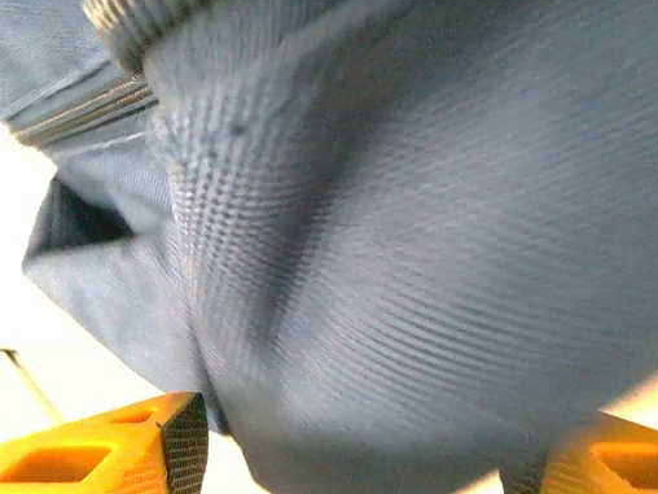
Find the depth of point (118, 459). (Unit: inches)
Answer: In camera coordinates, point (118, 459) has a depth of 2.7in.
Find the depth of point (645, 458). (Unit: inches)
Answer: In camera coordinates, point (645, 458) has a depth of 2.7in.
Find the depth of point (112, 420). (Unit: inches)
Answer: In camera coordinates, point (112, 420) has a depth of 3.2in.
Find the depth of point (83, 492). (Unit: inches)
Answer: In camera coordinates, point (83, 492) has a depth of 2.4in.
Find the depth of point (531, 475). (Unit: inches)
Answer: In camera coordinates, point (531, 475) has a depth of 3.1in.
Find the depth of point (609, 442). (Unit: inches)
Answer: In camera coordinates, point (609, 442) has a depth of 2.8in.
